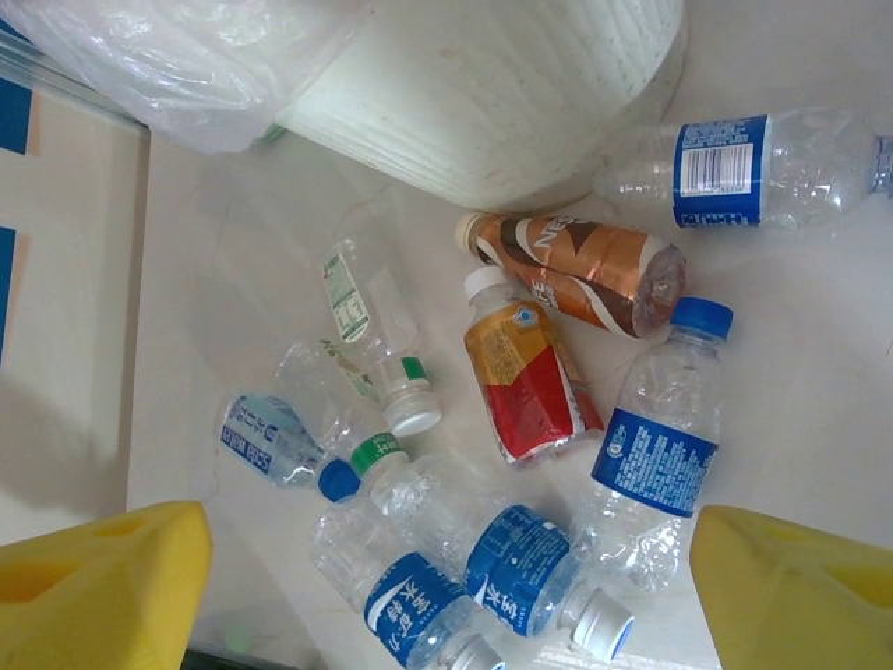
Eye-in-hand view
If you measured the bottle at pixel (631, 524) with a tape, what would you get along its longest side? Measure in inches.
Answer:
Around 6.2 inches.
